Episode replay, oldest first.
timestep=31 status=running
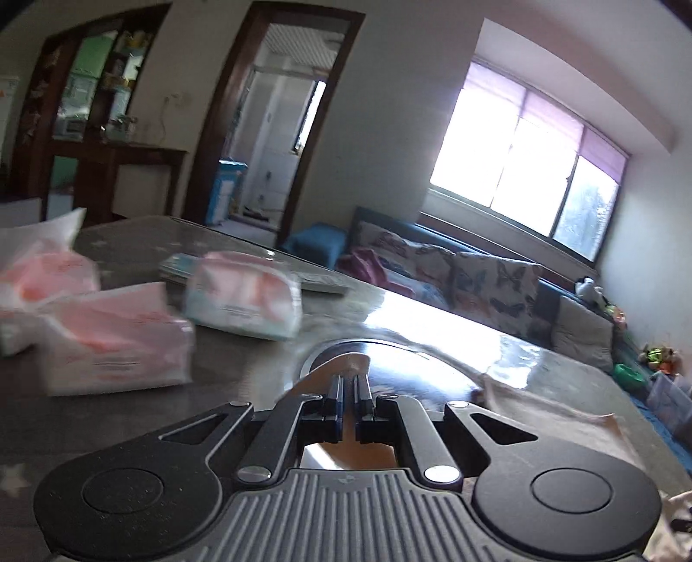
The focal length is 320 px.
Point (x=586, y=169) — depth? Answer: Approximately 2.33 m
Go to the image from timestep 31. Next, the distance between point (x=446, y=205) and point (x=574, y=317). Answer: Approximately 1.38 m
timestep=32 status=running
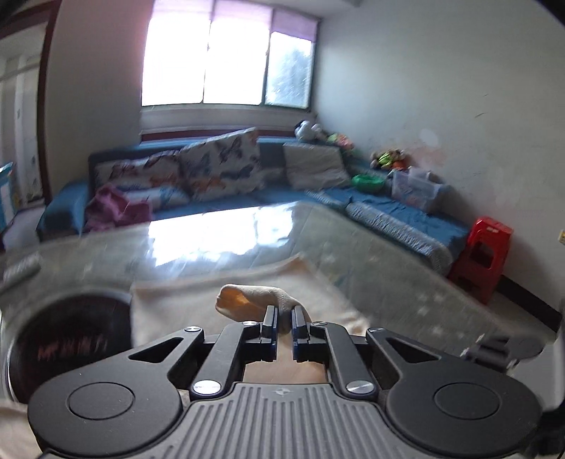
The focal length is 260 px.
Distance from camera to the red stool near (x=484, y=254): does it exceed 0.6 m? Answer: Yes
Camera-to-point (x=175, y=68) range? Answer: Approximately 2.04 m
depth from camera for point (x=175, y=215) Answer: Approximately 1.45 m
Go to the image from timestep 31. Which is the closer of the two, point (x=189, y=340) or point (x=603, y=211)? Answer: Point (x=189, y=340)
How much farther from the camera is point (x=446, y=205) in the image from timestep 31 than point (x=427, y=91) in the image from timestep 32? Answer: 0.84 m
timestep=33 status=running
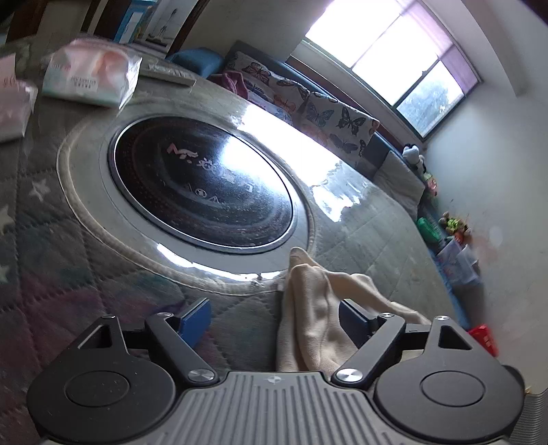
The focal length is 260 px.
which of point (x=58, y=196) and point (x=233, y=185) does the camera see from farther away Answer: Point (x=233, y=185)
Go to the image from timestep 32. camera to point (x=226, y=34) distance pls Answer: Approximately 2.08 m
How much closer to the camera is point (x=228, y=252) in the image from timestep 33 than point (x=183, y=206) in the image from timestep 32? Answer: 1.36 m
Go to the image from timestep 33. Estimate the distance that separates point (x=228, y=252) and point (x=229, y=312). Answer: Approximately 0.06 m
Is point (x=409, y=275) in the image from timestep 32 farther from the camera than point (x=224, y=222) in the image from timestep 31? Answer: No
